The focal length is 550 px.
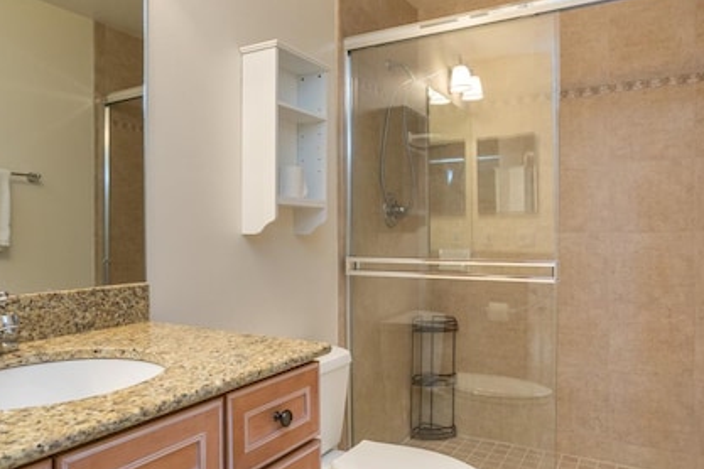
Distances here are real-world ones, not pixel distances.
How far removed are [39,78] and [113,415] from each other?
0.89 meters

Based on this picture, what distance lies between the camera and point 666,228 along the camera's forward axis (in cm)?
274

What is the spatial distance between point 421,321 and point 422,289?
0.68 feet

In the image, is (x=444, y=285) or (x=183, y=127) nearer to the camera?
(x=183, y=127)

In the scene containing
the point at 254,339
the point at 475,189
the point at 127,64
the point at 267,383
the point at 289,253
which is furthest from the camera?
the point at 475,189

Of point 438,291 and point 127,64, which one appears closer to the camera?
point 127,64

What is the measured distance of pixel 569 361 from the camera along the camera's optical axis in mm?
2949

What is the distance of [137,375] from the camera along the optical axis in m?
1.02

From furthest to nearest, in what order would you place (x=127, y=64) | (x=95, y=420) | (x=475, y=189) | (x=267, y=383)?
(x=475, y=189) > (x=127, y=64) > (x=267, y=383) > (x=95, y=420)

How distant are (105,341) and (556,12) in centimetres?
191

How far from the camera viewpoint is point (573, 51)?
2916 mm

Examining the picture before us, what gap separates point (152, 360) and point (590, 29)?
2.73 meters

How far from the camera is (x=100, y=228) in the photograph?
133cm

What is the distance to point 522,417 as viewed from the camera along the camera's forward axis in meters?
2.51

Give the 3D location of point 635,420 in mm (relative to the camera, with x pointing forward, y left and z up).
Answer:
(2813, -1342, -895)

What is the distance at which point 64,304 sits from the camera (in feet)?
3.91

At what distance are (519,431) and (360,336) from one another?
796 millimetres

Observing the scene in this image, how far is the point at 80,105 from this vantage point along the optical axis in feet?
4.25

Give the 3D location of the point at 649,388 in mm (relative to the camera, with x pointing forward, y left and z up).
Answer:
(2793, -1392, -734)

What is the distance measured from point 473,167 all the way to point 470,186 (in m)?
0.08

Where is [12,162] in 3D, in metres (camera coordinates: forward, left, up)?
(1.15, 0.75, 0.16)

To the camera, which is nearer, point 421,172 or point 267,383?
point 267,383

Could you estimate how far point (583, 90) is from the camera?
290cm
